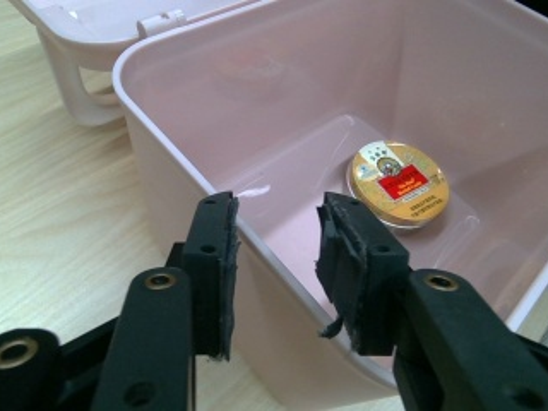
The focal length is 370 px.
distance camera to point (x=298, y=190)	0.279 m.
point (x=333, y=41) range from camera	0.251 m.
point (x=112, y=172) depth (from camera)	0.259 m.
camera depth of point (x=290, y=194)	0.276 m.
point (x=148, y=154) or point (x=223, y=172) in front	Point (x=148, y=154).
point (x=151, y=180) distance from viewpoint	0.171 m.
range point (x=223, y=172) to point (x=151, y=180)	0.097 m.
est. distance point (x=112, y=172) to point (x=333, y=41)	0.177 m.
